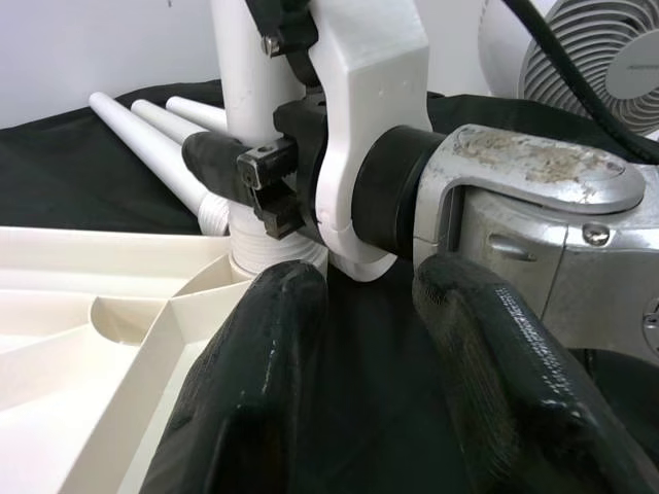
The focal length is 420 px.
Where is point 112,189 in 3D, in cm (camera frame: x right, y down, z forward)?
(-17.9, -4.6, 33.0)

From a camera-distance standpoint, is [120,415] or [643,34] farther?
[643,34]

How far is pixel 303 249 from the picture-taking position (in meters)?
0.217

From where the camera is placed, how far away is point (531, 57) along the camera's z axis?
1.499 feet

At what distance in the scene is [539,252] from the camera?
105mm

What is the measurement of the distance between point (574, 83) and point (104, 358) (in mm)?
228

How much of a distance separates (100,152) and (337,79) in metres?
0.361

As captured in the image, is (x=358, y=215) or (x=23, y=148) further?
(x=23, y=148)

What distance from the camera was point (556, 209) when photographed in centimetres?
10.4

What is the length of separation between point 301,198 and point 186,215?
172mm

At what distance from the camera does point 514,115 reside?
17.79 inches

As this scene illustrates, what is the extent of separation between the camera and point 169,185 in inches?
12.31

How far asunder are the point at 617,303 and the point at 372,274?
13.1 centimetres

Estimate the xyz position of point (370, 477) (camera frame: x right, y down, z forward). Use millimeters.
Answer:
(12, 79, 142)

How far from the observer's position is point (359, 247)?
154mm

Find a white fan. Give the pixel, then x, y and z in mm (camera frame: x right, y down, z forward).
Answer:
(597,53), at (281, -209, 443)

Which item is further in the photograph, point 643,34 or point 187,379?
point 643,34

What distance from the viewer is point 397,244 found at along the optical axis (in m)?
0.134
